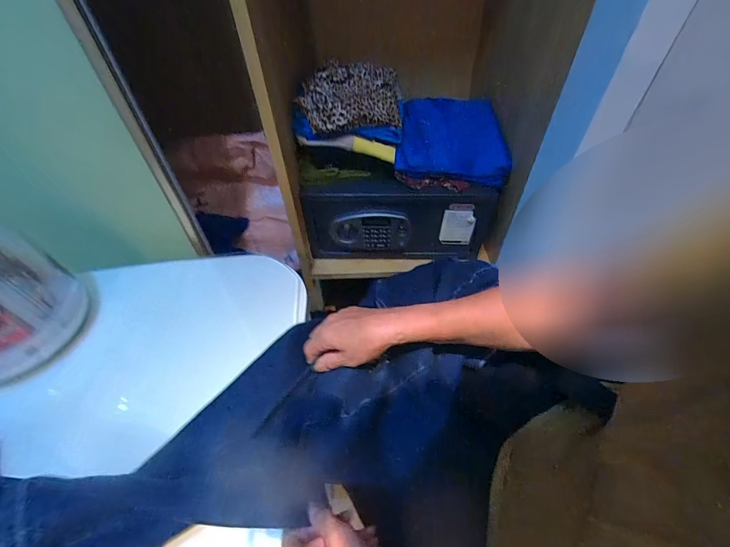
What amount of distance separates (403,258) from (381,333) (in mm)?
425

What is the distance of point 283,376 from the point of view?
430mm

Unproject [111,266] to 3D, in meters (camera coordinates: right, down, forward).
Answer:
(-0.430, -0.012, 0.567)

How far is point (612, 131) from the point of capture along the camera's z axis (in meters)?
0.430

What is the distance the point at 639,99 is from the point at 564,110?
0.334ft

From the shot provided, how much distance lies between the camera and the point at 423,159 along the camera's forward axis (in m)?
0.645

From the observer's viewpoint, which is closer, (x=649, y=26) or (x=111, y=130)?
(x=649, y=26)

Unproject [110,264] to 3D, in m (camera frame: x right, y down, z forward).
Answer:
(-0.431, -0.015, 0.566)

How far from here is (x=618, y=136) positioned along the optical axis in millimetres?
435

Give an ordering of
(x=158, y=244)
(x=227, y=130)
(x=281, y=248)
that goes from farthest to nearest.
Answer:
1. (x=281, y=248)
2. (x=227, y=130)
3. (x=158, y=244)

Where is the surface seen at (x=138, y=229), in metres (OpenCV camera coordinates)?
(-0.386, -0.075, 0.568)

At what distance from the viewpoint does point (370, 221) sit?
2.282 ft

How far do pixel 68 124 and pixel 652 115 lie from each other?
29.77 inches

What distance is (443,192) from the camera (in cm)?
65.4

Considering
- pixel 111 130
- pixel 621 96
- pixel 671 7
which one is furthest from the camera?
pixel 111 130

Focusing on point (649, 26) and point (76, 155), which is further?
point (76, 155)

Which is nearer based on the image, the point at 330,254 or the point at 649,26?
the point at 649,26

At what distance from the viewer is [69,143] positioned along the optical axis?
0.465m

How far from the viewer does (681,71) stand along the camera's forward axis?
37.9 cm

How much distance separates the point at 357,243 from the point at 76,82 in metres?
0.500

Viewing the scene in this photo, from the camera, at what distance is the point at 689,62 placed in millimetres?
372

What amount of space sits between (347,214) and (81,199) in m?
0.431

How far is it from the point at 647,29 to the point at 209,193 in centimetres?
75.2
